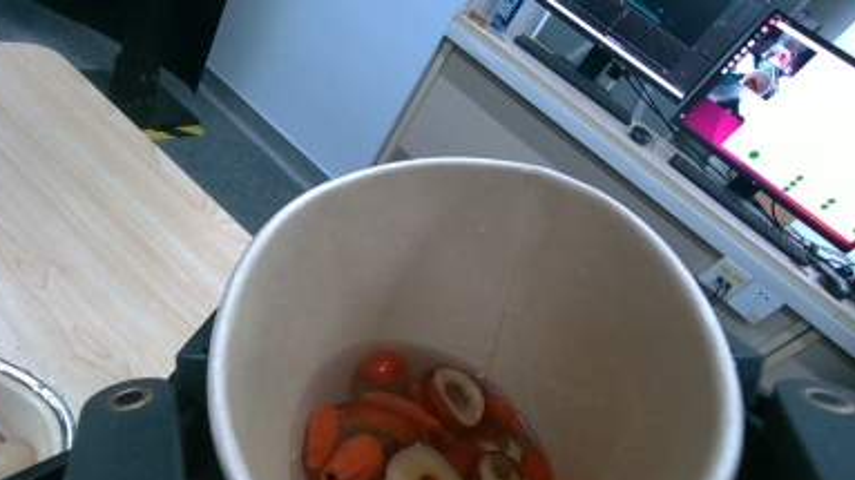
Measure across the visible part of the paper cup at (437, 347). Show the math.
Real size ≈ 7.3 cm
Edges: (210, 347), (726, 347)
Size in pixels = 726 - 210 = 516 px
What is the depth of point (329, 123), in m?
1.621
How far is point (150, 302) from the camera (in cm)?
38.6
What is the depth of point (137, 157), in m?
0.494
